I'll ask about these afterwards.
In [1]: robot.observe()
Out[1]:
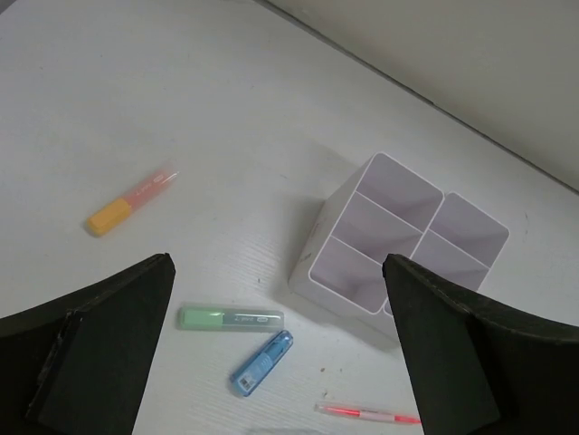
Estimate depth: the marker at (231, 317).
The marker at (231, 317) sits about 0.394 meters away.
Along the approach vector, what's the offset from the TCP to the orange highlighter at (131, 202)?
0.187 meters in the pointing direction.
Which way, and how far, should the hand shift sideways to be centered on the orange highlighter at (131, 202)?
About 0.174 meters left, I think.
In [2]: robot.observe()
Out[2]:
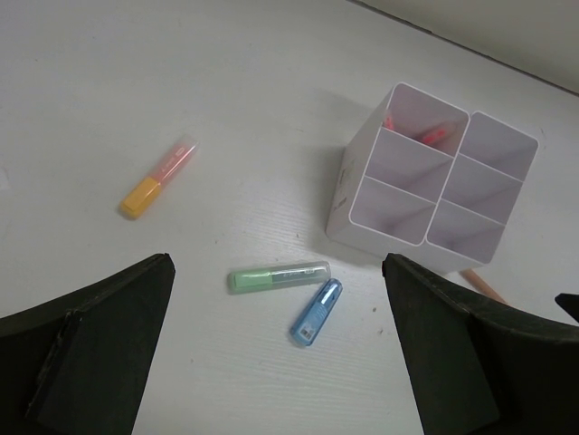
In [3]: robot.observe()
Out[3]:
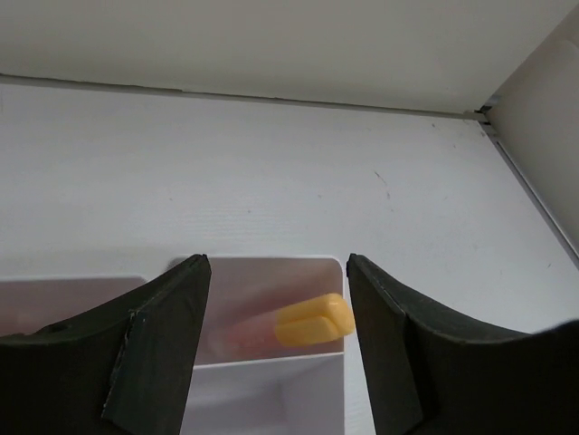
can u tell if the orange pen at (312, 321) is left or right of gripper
Right.
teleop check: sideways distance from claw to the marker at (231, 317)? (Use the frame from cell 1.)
I'd say 0.062 meters left.
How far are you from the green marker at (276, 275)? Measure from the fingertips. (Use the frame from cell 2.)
It measures 0.251 meters.
